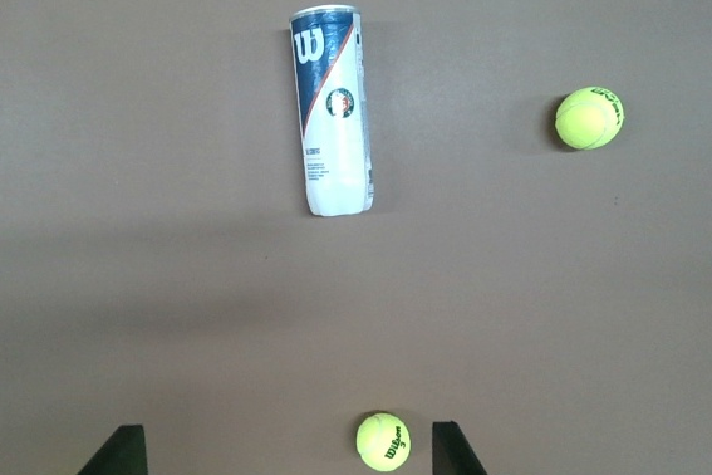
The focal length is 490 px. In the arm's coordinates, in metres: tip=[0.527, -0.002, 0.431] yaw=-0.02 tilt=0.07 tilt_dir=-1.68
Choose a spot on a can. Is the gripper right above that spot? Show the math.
Can: at (325, 32)
Spot straight below the gripper: (311, 235)
Gap right in the picture ≈ 0.019 m
Gap up in the picture ≈ 0.214 m
Picture right, in the arm's axes = (cos(yaw), sin(yaw)) = (cos(-0.02), sin(-0.02)) = (1.000, -0.020)
Picture up, in the arm's axes = (-sin(yaw), cos(yaw)) = (0.020, 1.000)
Move = gap right × picture right + gap up × picture up = 0.019 × (1.000, -0.020) + 0.214 × (0.020, 1.000) = (0.023, 0.214) m
New position = tip + move = (0.527, -0.002) + (0.023, 0.214) = (0.550, 0.212) m
Length of the move = √(0.023² + 0.214²) = 0.215 m
Lined up (within 0.02 m)? 0.215 ≥ 0.02, so no
